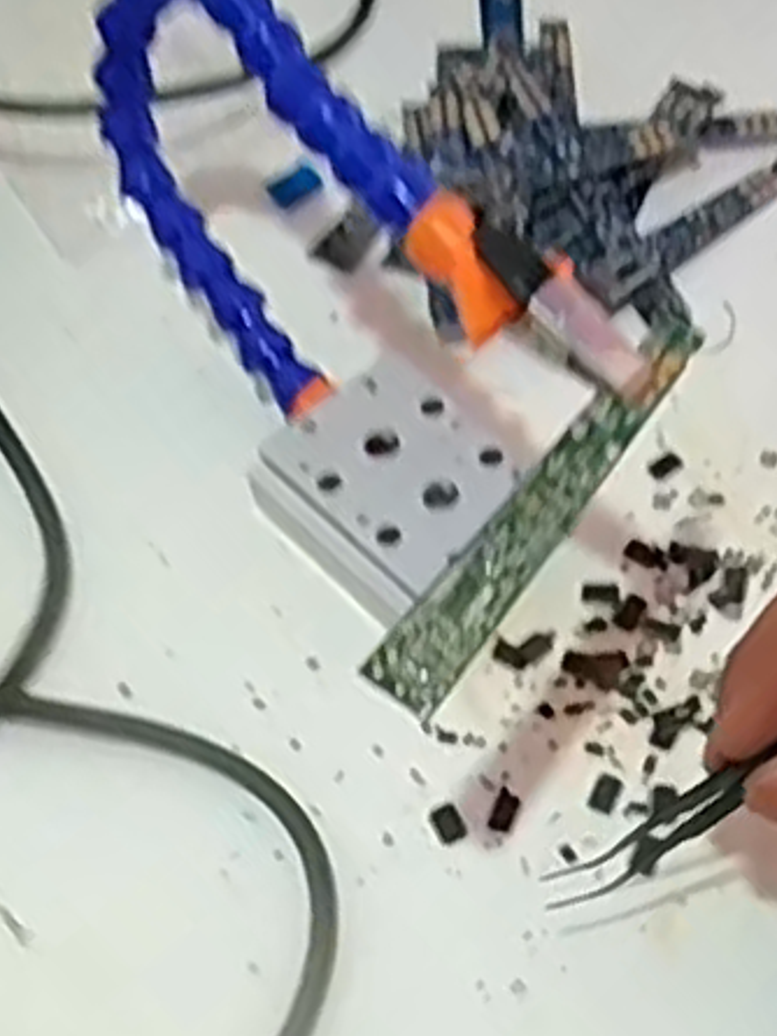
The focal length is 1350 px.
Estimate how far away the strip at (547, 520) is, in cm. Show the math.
Endpoints: (678, 326), (396, 701)
Real span ≈ 9.0 cm
Span in the image = √((678 − 396)² + (701 − 326)²) = 469 px
Distance from the camera = focal length × real span / span in the image = 1350 × 9.0 / 469 = 25.9 cm
